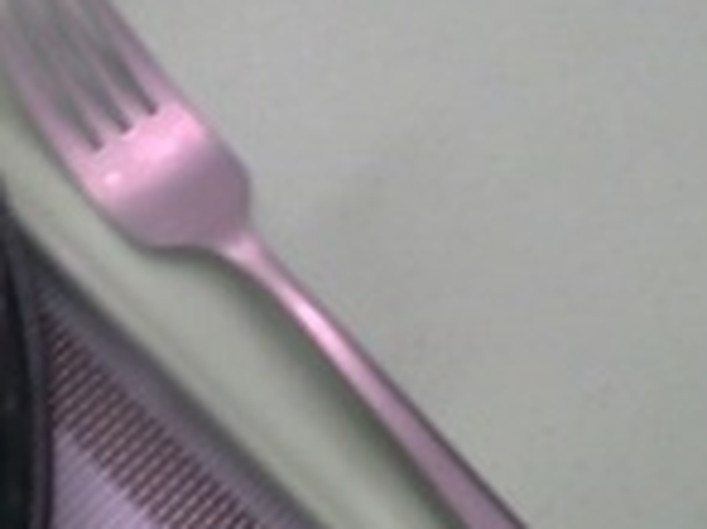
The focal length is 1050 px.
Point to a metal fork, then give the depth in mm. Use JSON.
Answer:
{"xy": [165, 175], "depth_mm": 172}

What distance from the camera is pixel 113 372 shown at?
0.524 feet

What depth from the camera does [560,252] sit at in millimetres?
183

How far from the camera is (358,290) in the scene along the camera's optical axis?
0.562 ft

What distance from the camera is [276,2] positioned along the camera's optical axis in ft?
0.632

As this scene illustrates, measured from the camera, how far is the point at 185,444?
157mm

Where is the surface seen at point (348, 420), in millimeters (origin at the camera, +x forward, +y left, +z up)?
(161, 1, -24)

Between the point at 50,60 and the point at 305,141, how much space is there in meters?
0.045

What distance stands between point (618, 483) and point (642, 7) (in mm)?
95

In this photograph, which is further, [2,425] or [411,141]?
[411,141]

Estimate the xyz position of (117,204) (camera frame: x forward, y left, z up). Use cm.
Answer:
(16.8, 3.8, 1.0)

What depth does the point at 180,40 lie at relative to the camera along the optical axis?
185 mm

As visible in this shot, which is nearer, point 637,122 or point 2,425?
point 2,425

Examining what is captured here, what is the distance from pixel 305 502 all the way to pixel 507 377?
0.040 metres

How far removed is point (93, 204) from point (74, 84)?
0.023 m

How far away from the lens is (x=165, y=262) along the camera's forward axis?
6.54 inches

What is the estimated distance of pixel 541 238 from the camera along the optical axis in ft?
0.601
